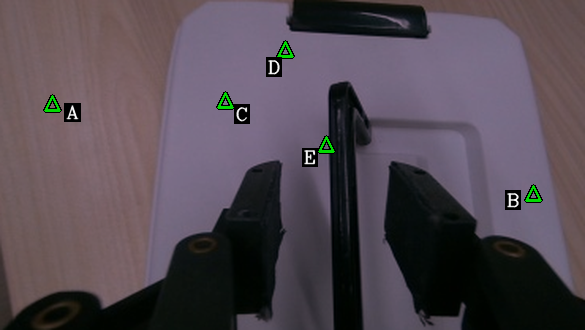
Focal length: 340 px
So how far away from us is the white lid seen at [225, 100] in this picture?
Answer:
0.150 metres
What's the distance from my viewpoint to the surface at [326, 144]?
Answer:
0.149 metres
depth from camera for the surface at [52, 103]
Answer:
0.174 metres
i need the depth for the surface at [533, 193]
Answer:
0.151 metres
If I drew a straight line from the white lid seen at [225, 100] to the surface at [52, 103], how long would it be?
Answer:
0.094 metres
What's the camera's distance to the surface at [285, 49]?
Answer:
0.157 metres
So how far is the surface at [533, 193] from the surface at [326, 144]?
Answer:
0.096 metres
